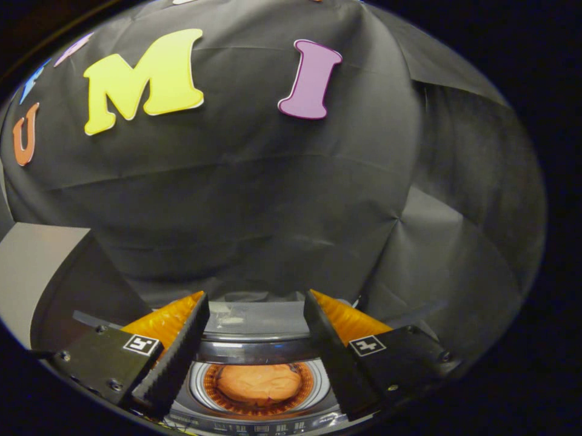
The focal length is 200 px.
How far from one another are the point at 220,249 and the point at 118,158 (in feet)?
1.767

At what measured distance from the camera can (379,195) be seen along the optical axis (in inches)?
21.89

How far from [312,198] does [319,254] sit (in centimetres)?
26.9

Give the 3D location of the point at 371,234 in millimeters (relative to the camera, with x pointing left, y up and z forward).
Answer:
(-273, -60, 618)

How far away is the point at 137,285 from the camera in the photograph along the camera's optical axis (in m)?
0.775

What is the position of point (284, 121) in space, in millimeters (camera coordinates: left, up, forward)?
(7, 290, 454)

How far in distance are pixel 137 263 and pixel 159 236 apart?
0.913 ft

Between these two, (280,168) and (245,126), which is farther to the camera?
(280,168)

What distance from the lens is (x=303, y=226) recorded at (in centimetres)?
70.5

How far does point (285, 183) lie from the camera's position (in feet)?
1.940

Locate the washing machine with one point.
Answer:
(256, 351)

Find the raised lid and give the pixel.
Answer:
(48,284)

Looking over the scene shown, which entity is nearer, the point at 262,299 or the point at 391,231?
the point at 391,231

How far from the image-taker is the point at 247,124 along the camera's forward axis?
1.404ft

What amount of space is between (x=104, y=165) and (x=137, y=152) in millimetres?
138

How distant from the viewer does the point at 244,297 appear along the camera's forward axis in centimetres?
97.5

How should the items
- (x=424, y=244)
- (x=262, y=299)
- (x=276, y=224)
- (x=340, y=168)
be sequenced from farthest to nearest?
(x=262, y=299)
(x=276, y=224)
(x=340, y=168)
(x=424, y=244)

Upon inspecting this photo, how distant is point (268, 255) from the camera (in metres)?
0.795

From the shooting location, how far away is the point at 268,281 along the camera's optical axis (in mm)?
895
